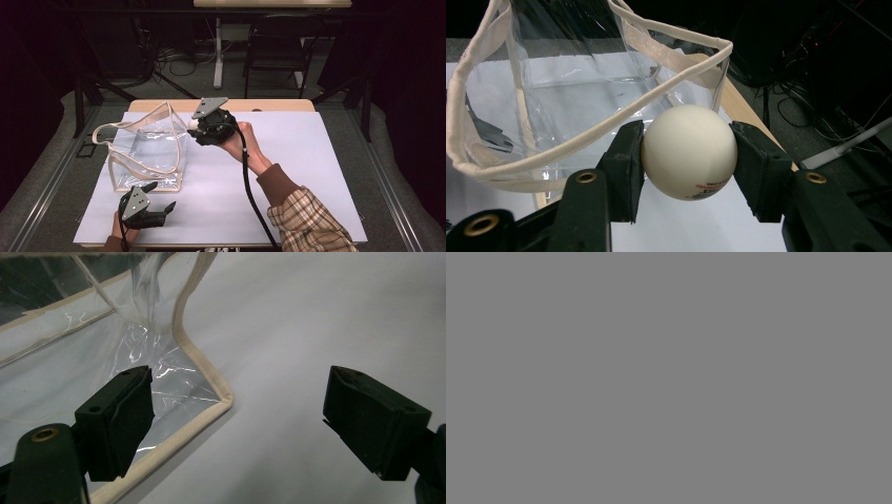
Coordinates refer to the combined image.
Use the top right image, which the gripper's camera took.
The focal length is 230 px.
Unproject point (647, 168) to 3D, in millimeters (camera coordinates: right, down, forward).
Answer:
(-8, 17, 90)

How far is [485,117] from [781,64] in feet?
5.75

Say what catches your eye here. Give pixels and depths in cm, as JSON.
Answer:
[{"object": "white ball", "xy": [688, 151], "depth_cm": 8.2}, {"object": "bag", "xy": [572, 99], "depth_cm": 37.7}]

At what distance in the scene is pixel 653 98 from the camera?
0.575 feet

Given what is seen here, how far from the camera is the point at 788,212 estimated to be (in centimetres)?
7.1

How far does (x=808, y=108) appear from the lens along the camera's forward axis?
1642 mm

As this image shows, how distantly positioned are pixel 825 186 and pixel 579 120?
347mm

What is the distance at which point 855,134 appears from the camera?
58.13 inches

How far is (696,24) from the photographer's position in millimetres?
1454

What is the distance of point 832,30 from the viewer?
4.953ft

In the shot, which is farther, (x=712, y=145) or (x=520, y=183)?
(x=520, y=183)

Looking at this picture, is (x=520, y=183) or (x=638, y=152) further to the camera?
(x=520, y=183)

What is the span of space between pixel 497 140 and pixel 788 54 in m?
1.82

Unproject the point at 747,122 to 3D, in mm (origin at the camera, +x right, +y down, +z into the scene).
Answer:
(170, -7, 493)

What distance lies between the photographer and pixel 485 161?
0.16m

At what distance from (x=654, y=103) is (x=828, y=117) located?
1.66 m

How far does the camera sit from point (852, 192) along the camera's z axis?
1226mm
